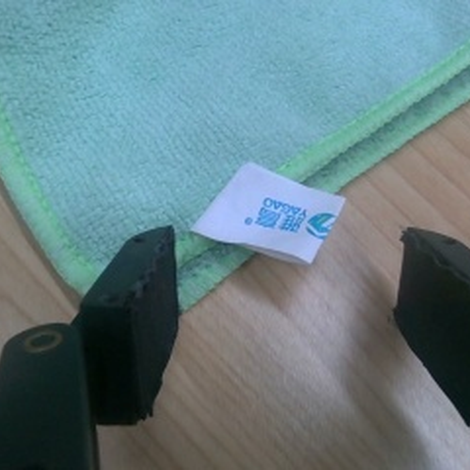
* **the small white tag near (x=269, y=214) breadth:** 2 centimeters
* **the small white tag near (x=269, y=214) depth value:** 10 centimeters
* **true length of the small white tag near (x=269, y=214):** 3 centimeters
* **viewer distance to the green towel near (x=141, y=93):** 13 centimeters
